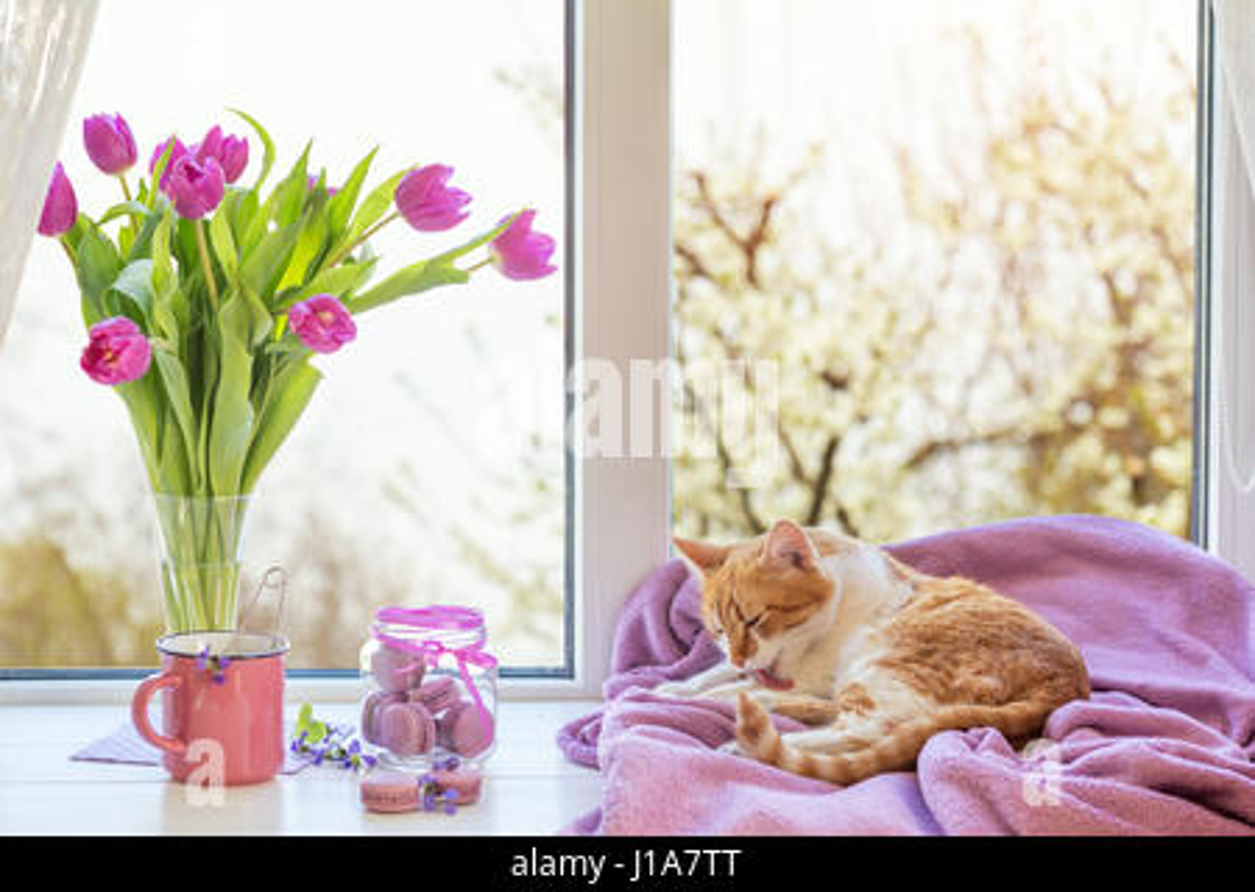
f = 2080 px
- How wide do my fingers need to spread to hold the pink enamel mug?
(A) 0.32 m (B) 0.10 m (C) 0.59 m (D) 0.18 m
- B
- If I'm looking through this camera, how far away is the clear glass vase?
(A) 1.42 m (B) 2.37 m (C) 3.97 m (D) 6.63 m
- A
